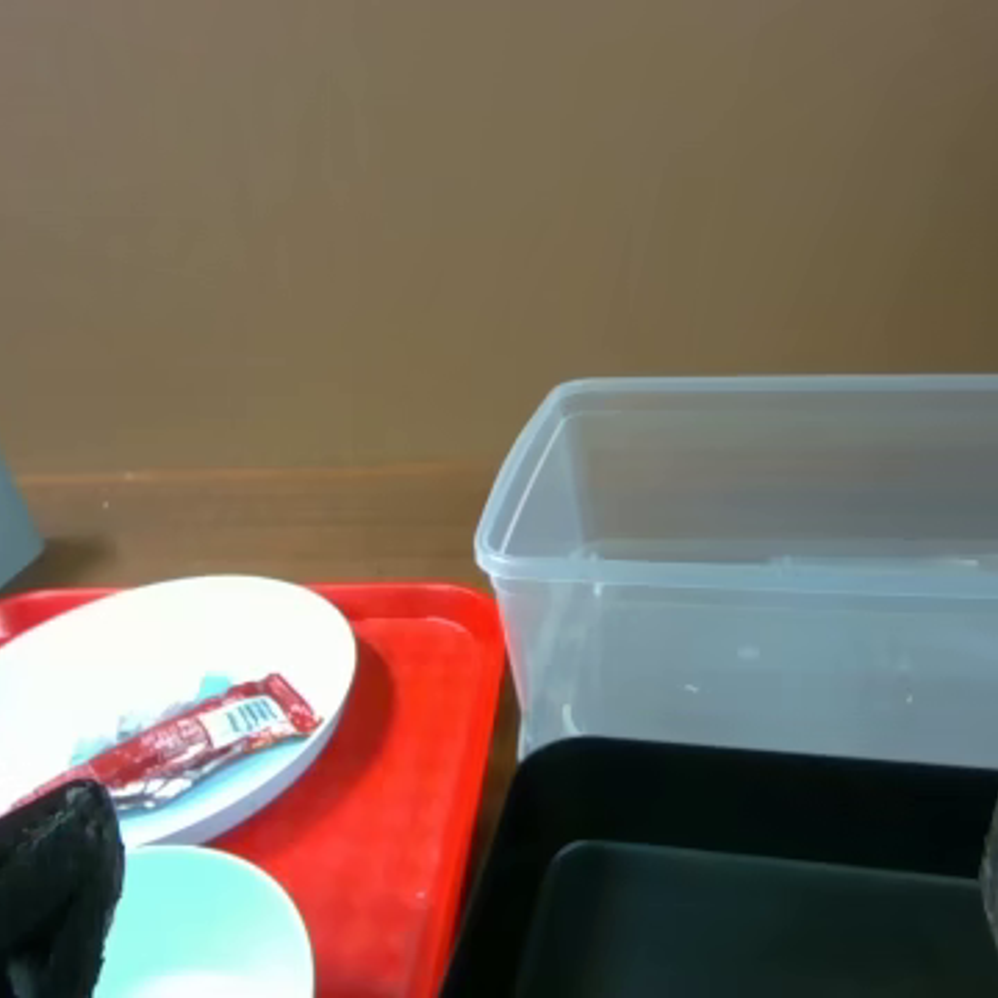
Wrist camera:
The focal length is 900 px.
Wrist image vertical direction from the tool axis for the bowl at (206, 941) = down
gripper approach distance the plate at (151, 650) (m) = 0.292
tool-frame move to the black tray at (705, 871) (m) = 0.051 right; 0.171 down; 0.153 forward
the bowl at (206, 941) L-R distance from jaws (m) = 0.102 left
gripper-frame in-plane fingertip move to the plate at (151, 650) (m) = 0.197 left; 0.178 down
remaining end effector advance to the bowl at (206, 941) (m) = 0.113
